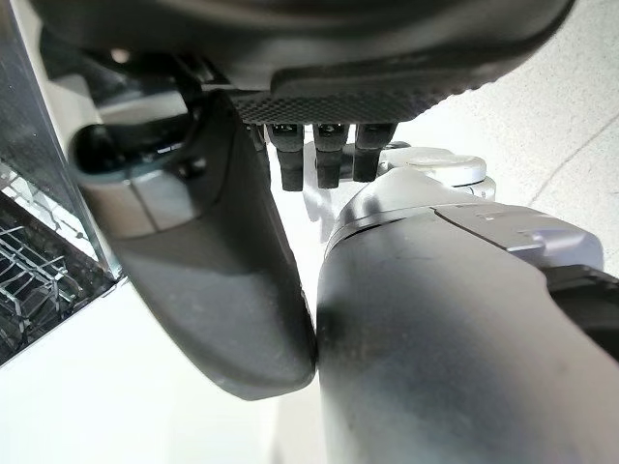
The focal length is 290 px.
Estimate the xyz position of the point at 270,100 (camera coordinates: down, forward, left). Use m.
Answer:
(-0.032, 0.065, 0.009)

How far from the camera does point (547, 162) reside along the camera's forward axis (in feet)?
2.07

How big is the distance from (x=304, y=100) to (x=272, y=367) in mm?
68

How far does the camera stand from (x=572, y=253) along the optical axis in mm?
80

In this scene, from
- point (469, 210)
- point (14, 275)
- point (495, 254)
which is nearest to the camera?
point (495, 254)

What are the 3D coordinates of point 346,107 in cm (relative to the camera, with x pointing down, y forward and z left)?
(-3.3, 7.2, -0.9)

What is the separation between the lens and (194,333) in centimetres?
6.7

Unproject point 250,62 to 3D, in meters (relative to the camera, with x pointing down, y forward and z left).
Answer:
(-0.031, 0.051, 0.010)

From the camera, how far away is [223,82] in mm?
56

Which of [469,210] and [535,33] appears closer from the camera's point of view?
[535,33]

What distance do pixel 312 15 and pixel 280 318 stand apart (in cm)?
6.0

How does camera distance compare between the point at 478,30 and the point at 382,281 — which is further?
the point at 382,281

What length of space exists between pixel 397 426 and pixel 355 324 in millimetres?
25

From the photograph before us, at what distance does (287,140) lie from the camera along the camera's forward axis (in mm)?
138

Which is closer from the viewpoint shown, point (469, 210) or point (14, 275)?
point (469, 210)

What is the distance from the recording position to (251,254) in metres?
0.06

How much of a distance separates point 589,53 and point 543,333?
0.78 metres

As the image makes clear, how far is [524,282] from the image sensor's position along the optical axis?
0.06 m

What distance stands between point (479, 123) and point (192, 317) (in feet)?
2.42

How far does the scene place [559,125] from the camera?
23.49 inches

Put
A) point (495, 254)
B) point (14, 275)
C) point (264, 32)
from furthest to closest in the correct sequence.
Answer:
point (14, 275) > point (495, 254) > point (264, 32)

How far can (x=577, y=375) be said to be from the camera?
0.04 m

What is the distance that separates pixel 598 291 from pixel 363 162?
0.421ft
